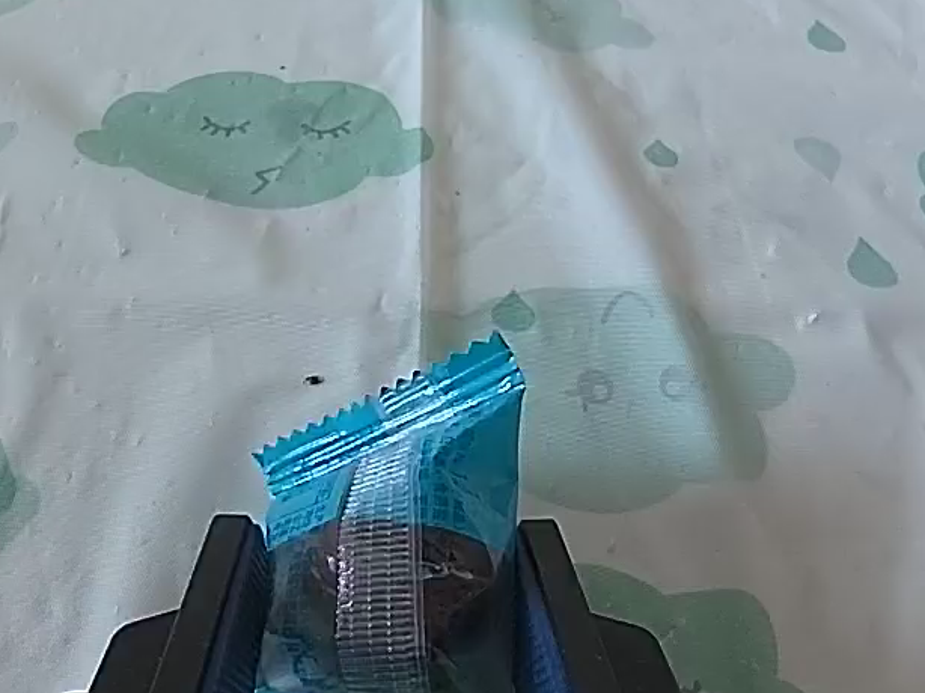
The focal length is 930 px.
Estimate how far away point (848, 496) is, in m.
0.136
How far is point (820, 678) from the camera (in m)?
0.117
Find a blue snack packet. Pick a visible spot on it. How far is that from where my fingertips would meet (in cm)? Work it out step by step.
Where the fingertips would meet: at (383, 561), depth ≈ 12.9 cm
Blue snack packet: at (384, 681), depth ≈ 9.7 cm
Ahead = object depth − fingertip depth = 9.7 − 12.9 = -3.2 cm
Right of the fingertips ≈ 0.0 cm
Down from the fingertips ≈ 0.5 cm
Distance = √(ahead² + right² + down²) = √((-3.2)² + 0.0² + 0.5²) = 3.2 cm
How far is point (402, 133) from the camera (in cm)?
19.1
